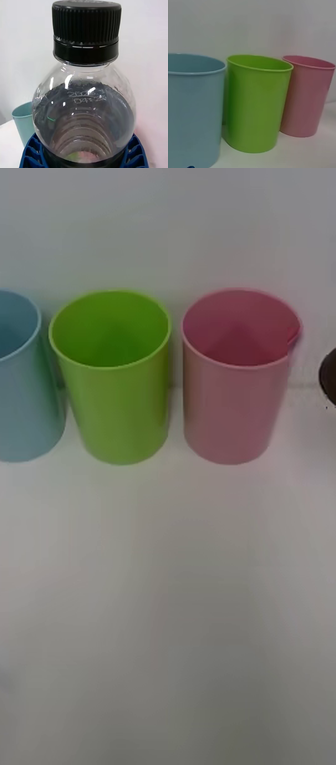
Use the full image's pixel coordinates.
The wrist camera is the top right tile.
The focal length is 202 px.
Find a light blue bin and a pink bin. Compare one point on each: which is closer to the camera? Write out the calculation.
Light blue bin: pixel (185, 110), depth ≈ 35.8 cm
Pink bin: pixel (305, 95), depth ≈ 56.1 cm
Depths: 35.8 < 56.1
Answer: light blue bin
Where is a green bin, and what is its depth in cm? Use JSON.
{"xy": [257, 103], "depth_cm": 45.9}
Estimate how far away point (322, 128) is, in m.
0.701
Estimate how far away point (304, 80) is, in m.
0.546
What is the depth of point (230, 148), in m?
0.521
